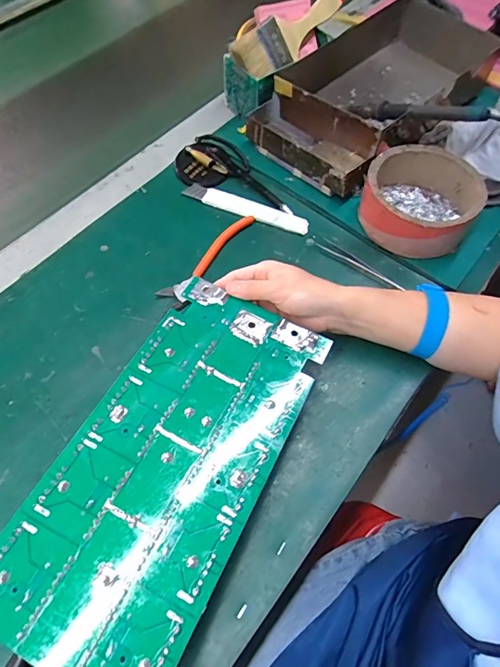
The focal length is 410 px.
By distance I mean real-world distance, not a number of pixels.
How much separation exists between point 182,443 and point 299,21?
539 millimetres

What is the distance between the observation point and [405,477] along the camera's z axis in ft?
3.47

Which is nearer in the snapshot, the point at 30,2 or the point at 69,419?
the point at 69,419

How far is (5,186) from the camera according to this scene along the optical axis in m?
0.52

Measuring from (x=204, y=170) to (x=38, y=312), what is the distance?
253mm

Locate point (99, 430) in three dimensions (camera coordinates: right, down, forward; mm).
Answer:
(-112, 72, 305)

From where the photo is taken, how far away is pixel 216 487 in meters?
0.29

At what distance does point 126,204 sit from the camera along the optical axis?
494mm

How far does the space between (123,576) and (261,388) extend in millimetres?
160

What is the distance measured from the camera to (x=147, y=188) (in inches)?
19.90

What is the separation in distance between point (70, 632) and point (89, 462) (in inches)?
4.01

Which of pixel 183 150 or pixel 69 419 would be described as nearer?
pixel 69 419

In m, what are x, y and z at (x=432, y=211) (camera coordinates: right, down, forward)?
(0.211, -0.142, 0.473)

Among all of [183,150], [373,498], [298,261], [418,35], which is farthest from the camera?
[373,498]

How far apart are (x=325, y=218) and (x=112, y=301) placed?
0.837 feet

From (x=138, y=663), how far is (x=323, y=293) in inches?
11.35

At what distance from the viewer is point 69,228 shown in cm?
47.4

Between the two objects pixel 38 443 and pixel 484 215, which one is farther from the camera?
pixel 484 215

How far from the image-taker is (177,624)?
250mm

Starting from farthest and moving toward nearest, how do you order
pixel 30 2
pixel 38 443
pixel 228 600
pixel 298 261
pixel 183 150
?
1. pixel 30 2
2. pixel 183 150
3. pixel 298 261
4. pixel 38 443
5. pixel 228 600

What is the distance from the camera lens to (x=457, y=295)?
0.37 meters

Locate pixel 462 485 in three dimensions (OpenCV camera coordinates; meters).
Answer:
(0.560, 0.400, 1.051)

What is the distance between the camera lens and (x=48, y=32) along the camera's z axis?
65.9 cm
